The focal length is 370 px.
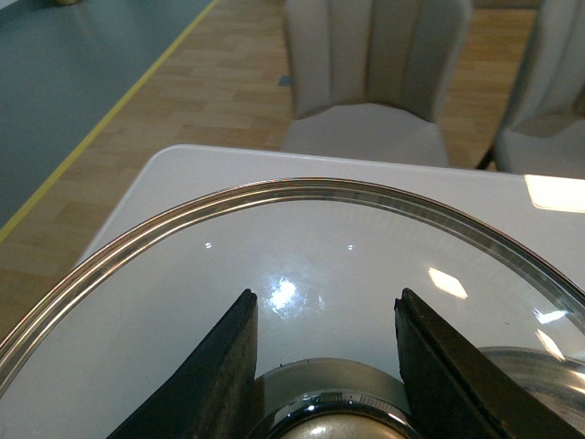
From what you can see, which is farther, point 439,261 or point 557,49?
point 557,49

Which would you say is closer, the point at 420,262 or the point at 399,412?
the point at 399,412

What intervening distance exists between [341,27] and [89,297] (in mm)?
1090

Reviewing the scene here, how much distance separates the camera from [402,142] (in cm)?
104.8

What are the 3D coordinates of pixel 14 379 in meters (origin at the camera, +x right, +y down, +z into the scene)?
(-0.099, 0.057, 0.129)

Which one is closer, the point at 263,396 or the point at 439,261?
the point at 263,396

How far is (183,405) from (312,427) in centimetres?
2.9

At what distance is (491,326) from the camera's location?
0.511 feet

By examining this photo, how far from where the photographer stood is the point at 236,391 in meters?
0.076

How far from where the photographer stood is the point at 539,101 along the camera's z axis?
3.372ft

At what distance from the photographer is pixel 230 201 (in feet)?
0.579

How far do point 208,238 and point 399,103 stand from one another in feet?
3.688

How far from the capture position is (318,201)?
0.593 ft

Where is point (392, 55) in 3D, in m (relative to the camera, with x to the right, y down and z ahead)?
(0.294, -0.481, 1.078)

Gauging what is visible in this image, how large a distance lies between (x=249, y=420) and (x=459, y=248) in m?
0.127

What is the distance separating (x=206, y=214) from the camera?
17.4cm

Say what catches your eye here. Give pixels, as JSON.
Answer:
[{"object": "glass lid", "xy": [302, 238]}]

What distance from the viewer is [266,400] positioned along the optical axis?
0.278ft
